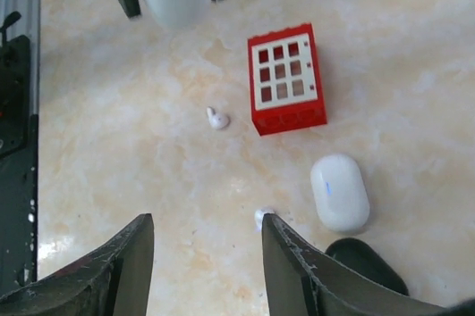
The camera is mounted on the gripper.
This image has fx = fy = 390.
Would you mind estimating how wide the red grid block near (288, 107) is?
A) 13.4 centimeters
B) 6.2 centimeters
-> B
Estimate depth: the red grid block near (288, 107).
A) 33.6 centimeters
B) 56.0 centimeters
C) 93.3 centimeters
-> A
